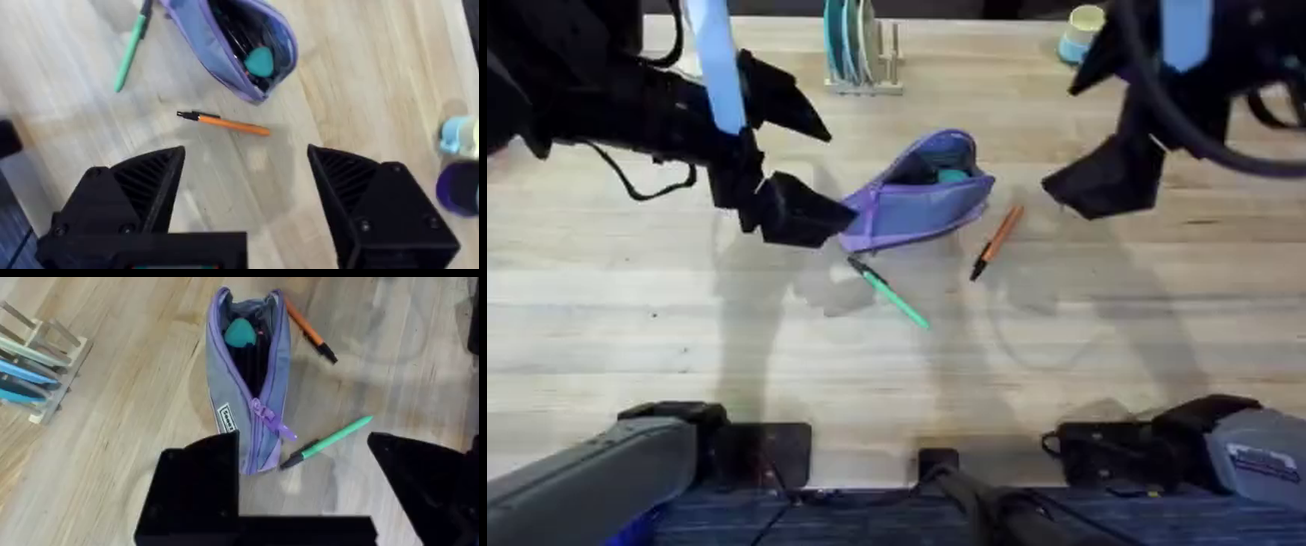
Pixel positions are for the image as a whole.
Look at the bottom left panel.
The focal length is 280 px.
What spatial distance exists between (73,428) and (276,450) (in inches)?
10.33

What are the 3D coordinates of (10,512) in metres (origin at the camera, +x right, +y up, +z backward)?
(-0.274, -0.120, -0.339)

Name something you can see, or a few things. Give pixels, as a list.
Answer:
- bag (249, 389)

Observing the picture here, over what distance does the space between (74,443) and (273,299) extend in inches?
12.07

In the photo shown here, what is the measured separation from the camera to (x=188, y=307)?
421mm

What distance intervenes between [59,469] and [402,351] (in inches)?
19.56

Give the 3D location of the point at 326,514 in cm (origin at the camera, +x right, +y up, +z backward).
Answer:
(11.0, -13.1, -35.8)

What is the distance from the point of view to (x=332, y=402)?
1.299ft

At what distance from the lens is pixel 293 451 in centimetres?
37.5

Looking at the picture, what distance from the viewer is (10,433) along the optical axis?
0.362m

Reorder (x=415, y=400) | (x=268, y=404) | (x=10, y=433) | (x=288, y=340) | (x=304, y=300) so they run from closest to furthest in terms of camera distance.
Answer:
(x=268, y=404) → (x=288, y=340) → (x=10, y=433) → (x=415, y=400) → (x=304, y=300)

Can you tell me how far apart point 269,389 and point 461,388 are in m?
0.310

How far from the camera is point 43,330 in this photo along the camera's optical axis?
39.2 cm

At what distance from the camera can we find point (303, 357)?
41.1cm

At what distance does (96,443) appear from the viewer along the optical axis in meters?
0.364

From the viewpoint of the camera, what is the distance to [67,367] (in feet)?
1.213

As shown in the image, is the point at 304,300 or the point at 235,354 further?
the point at 304,300

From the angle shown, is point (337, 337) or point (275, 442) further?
point (337, 337)
